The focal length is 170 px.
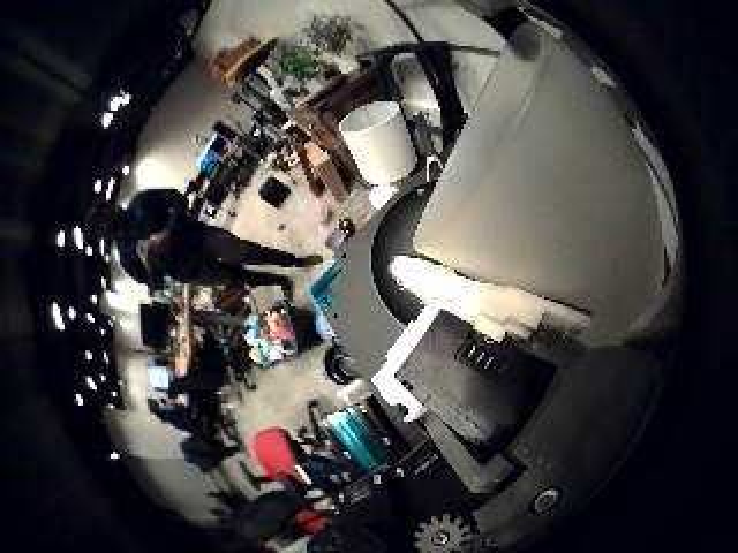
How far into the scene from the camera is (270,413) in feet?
5.373

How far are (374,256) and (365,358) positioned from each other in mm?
190

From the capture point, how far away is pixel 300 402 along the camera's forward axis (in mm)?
1522

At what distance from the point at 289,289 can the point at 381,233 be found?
1.720m

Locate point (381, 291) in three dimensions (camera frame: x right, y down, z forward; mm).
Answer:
(18, 31, 285)

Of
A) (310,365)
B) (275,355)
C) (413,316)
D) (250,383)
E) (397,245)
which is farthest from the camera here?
(250,383)

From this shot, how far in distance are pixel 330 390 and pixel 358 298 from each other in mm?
1545

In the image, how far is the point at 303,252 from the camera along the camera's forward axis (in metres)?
1.860

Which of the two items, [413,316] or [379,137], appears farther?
[379,137]

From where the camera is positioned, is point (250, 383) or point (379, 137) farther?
point (250, 383)

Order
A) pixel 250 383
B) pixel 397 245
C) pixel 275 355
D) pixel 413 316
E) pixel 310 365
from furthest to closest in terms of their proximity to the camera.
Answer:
pixel 250 383
pixel 310 365
pixel 275 355
pixel 397 245
pixel 413 316

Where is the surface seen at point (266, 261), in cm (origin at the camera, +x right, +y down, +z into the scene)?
(-81.6, -8.7, 127.0)

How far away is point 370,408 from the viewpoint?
1.206ft

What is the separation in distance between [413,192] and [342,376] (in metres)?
1.526

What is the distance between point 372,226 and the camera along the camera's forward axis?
1.253 feet

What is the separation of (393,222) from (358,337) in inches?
8.98

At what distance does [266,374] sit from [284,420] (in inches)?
23.92

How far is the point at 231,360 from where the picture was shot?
2.047 metres

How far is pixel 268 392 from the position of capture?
5.654ft

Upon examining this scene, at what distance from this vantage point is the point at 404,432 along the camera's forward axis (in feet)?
0.803

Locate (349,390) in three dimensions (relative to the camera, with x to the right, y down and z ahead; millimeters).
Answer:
(-175, 990, 1311)

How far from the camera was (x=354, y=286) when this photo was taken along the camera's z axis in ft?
1.194
